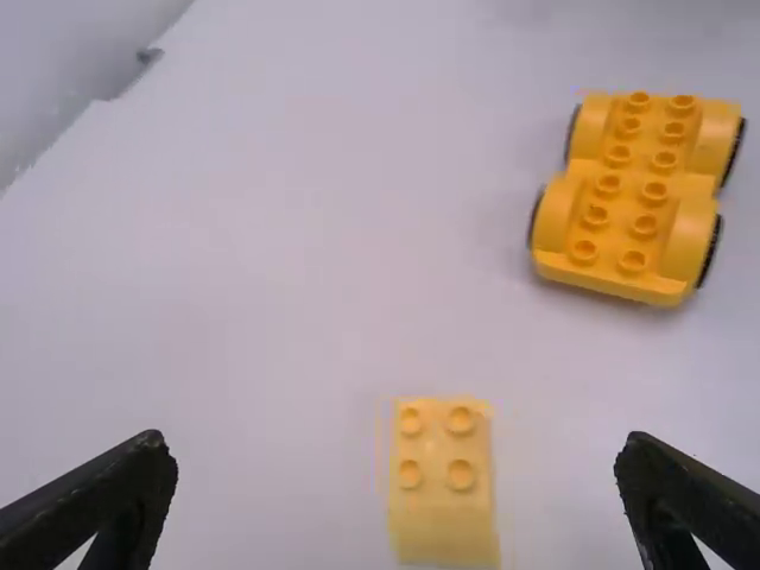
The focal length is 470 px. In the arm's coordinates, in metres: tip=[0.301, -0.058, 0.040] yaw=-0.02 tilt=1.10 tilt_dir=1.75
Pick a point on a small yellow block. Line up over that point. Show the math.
Small yellow block: pixel (442, 483)
Where the gripper would land: (449, 494)
Error right in the image ≈ -0.001 m
Error up in the image ≈ 0.003 m
Image right, in the arm's axes = (cos(yaw), sin(yaw)) = (cos(-0.02), sin(-0.02)) = (1.000, -0.020)
Image up, in the arm's axes = (-sin(yaw), cos(yaw)) = (0.020, 1.000)
Move = error right * image right + error up * image up = -0.001 * (1.000, -0.020) + 0.003 * (0.020, 1.000) = (-0.001, 0.003) m
Target = tip + move = (0.301, -0.058) + (-0.001, 0.003) = (0.300, -0.055) m
Distance to move = sqrt((-0.001)^2 + 0.003^2) = 0.003 m
Lined up to begin with (within 0.02 m)? 0.003 < 0.02, so yes
